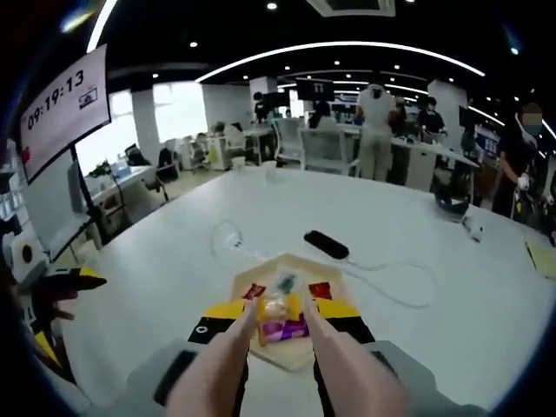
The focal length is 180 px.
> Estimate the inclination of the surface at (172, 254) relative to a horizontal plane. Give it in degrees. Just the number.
0
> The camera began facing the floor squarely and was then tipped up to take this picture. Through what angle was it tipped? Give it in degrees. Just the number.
61
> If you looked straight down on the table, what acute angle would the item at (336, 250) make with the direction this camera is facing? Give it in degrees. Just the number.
37
